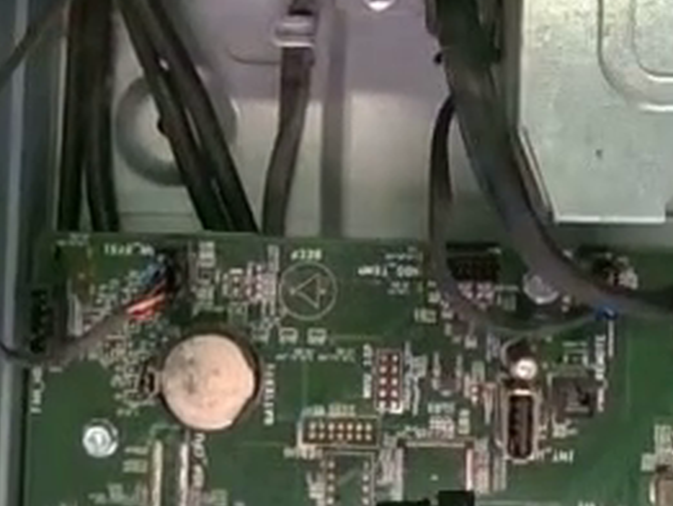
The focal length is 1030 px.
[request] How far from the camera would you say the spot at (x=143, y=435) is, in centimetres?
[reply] 22.9
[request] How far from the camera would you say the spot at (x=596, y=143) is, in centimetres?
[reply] 13.9
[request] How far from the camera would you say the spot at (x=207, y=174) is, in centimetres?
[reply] 23.4
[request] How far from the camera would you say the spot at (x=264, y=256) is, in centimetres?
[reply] 22.5
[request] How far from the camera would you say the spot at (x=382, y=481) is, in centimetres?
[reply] 22.7
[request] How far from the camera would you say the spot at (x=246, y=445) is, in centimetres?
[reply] 22.8
